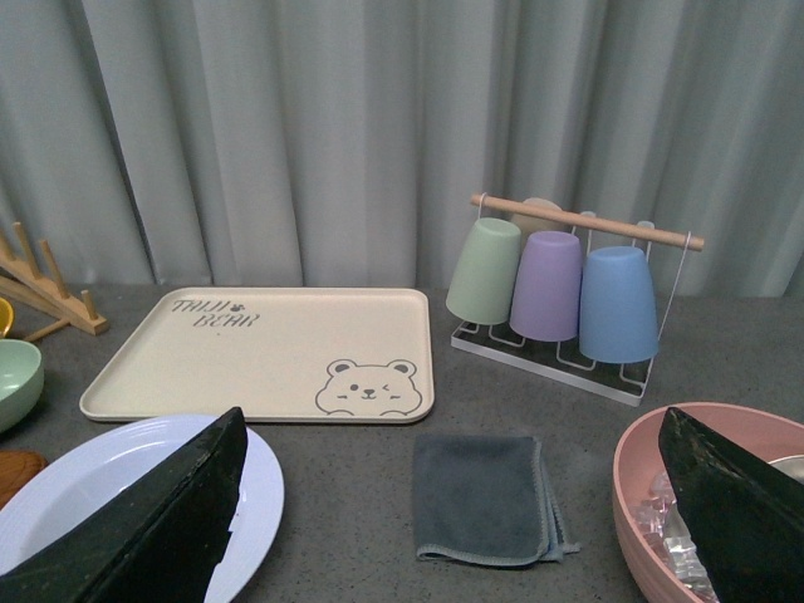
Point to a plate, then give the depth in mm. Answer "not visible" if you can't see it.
(88, 465), 431 mm
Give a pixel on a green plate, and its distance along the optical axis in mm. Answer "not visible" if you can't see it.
not visible
